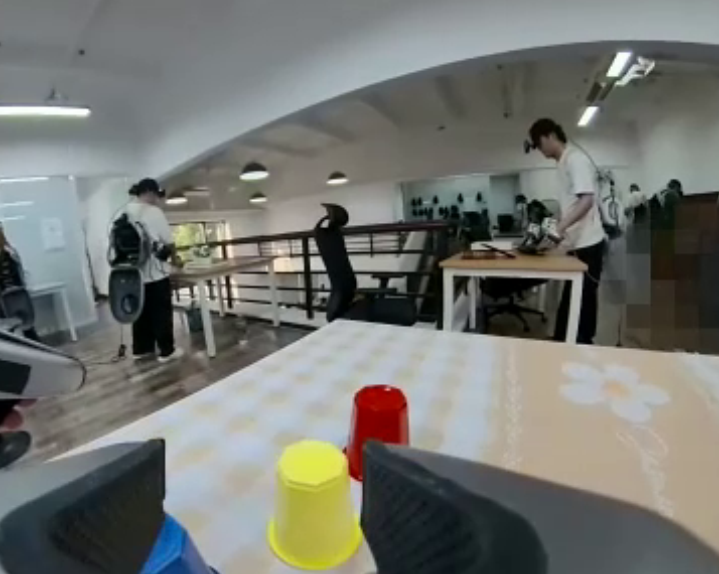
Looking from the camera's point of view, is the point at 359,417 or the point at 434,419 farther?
the point at 434,419

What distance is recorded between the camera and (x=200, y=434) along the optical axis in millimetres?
308

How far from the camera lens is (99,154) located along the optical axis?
3268 mm

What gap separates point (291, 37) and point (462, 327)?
9.971 feet

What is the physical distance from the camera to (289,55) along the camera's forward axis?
96.92 inches

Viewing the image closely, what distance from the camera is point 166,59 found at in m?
2.94

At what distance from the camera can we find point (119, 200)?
3814mm

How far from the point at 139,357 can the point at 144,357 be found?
46 mm

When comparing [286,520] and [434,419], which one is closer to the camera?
[286,520]

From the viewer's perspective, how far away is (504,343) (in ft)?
1.95

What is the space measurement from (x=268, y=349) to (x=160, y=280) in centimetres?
109.3

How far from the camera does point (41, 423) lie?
3.546 ft

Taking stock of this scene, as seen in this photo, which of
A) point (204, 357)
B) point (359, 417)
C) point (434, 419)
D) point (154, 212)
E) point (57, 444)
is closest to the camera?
point (359, 417)

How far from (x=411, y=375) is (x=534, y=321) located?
2944 millimetres

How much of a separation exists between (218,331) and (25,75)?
163.48 inches

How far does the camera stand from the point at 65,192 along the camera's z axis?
9.626 ft

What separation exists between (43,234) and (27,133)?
150.2 cm

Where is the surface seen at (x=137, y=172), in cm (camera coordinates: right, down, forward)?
(-344.7, -196.0, 386.7)

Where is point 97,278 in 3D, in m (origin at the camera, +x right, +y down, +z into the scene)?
(-4.358, -0.180, 3.874)

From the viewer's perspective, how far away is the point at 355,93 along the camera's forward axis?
2.40 metres

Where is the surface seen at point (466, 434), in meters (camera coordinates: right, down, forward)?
(0.128, 0.162, 0.336)

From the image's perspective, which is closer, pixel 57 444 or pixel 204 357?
pixel 57 444

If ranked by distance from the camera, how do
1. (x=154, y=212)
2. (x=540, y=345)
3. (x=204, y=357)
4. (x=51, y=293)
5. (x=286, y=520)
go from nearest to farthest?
(x=286, y=520) < (x=540, y=345) < (x=154, y=212) < (x=204, y=357) < (x=51, y=293)
